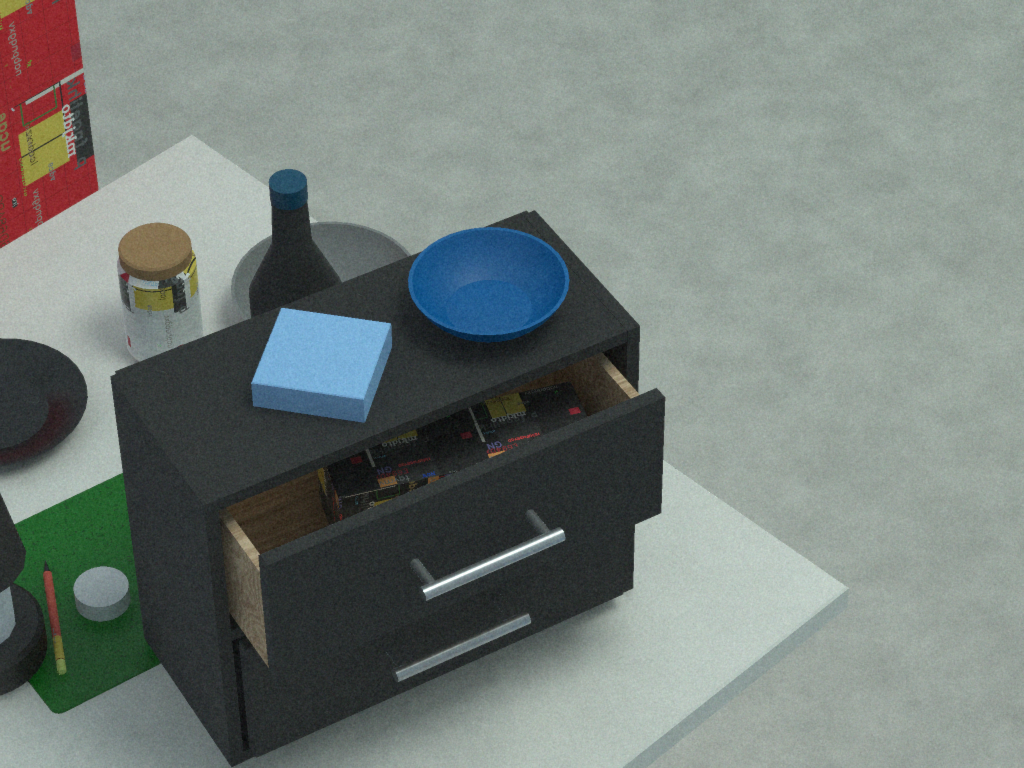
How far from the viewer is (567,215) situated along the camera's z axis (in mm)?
4211

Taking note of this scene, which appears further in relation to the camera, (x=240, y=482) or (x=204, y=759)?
(x=204, y=759)

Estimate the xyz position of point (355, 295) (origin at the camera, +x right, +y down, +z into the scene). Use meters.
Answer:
(-0.119, -0.067, 2.460)

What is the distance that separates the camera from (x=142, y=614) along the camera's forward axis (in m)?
2.576

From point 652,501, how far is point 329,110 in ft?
6.524

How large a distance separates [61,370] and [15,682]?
35.6cm

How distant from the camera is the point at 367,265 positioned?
2.899m

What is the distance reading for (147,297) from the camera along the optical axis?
108.93 inches

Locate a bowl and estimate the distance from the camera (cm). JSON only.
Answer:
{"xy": [488, 283], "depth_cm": 246.3}

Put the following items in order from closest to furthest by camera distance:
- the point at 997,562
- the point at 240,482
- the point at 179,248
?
1. the point at 240,482
2. the point at 179,248
3. the point at 997,562

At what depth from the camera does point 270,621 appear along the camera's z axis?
2.320m

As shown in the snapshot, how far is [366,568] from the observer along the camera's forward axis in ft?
7.672

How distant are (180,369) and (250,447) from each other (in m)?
0.100

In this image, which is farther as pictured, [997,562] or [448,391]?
[997,562]

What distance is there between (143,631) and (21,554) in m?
0.168

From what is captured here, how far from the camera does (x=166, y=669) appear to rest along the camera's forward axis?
2.573 meters

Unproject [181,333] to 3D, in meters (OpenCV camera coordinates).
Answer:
(-0.286, -0.044, 2.803)

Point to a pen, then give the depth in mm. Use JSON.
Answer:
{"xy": [54, 620], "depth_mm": 2605}

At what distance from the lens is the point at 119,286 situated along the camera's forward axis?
279.3 centimetres
